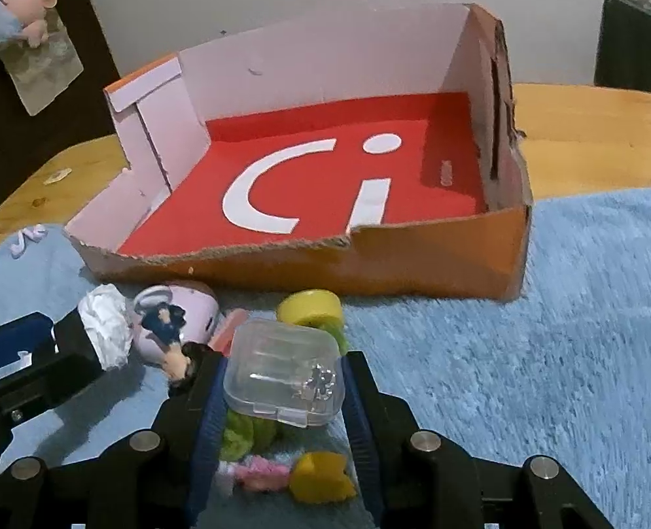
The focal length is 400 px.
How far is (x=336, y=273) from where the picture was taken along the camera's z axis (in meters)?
0.186

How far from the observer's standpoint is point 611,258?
0.610 feet

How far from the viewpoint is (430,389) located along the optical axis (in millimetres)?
159

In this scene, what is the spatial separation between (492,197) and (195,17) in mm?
1408

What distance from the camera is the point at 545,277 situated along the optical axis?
0.613ft

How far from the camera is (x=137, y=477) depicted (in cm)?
6.2

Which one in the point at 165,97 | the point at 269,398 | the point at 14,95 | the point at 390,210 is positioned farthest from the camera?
the point at 14,95

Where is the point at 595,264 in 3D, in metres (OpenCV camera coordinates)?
(0.149, 0.000, 0.186)

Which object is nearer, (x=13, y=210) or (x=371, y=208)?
(x=371, y=208)

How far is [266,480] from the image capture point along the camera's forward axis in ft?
0.426

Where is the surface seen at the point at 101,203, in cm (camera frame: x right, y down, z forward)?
(-16.6, -4.6, 26.6)

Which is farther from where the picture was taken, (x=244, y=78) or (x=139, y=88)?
(x=244, y=78)

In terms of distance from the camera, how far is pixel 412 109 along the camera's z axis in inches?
12.92

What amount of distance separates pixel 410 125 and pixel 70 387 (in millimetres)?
315

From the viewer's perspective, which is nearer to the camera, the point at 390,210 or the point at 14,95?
the point at 390,210

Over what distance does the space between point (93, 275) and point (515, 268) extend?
10.94 inches

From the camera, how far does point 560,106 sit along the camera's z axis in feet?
1.146

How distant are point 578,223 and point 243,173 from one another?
26.3 centimetres

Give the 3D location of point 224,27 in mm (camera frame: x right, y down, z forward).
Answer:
(-340, -845, 1225)

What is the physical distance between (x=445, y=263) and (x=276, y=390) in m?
0.096

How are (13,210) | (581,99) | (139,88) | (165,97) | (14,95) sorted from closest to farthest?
(139,88), (165,97), (581,99), (13,210), (14,95)

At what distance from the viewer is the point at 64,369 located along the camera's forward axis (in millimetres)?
131

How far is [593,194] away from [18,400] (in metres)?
0.329
